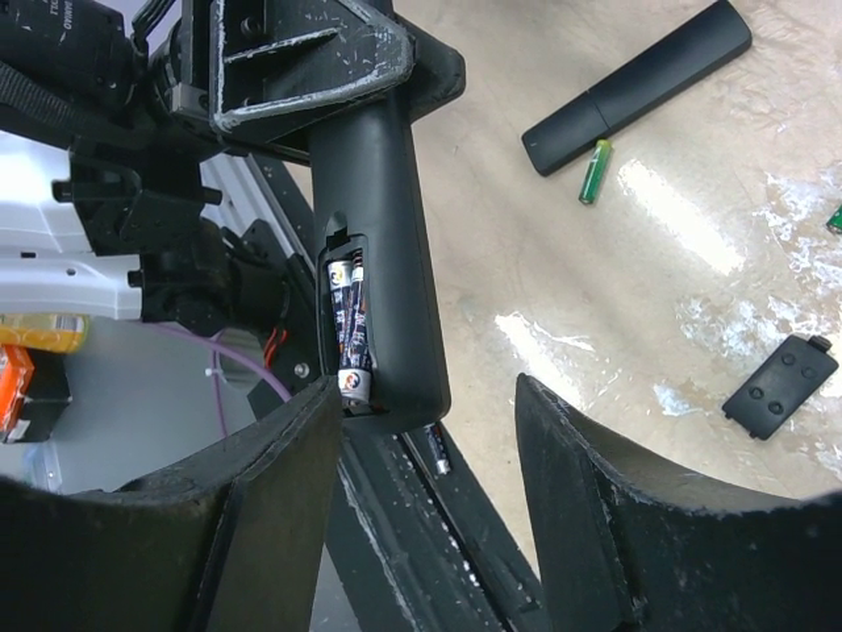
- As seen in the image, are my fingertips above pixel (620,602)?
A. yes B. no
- A. yes
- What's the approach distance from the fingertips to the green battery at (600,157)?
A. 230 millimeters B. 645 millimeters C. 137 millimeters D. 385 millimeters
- A. 230 millimeters
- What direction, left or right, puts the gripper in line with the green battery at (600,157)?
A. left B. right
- B. right
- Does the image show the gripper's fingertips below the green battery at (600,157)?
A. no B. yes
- B. yes
